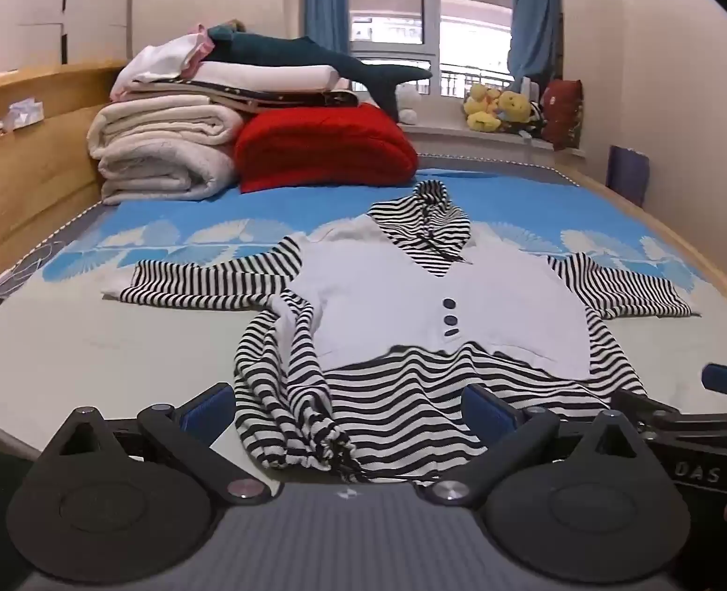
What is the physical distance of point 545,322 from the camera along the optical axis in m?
0.488

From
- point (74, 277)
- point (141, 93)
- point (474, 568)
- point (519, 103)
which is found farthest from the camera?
point (519, 103)

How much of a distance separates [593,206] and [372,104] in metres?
0.876

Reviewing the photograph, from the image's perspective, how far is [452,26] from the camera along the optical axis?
185.0cm

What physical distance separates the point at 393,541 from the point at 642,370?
53.4 cm

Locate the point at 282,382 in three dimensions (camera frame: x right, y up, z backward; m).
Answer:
(-0.088, -0.095, -0.367)

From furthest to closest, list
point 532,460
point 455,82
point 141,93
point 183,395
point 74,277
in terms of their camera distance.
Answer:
point 455,82
point 141,93
point 74,277
point 183,395
point 532,460

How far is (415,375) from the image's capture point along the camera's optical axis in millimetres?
388

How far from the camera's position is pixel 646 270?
653mm

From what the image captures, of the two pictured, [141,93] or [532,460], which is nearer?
[532,460]

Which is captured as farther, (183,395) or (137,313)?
(137,313)

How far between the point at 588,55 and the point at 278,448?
1.996m

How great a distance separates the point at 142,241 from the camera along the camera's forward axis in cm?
76.0

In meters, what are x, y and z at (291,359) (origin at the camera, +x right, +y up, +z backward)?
(-0.083, -0.073, -0.392)

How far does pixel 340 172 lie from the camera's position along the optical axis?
106.8 cm

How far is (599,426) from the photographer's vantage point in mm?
74

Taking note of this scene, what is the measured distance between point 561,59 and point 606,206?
127.1cm

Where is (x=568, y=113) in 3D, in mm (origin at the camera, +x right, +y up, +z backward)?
(1007, 892, -1329)

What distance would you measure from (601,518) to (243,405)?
352mm

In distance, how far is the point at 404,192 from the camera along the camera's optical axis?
105.1 cm

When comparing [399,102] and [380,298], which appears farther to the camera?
[399,102]

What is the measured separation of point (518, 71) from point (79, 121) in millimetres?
2304

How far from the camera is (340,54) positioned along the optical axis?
40.93 inches
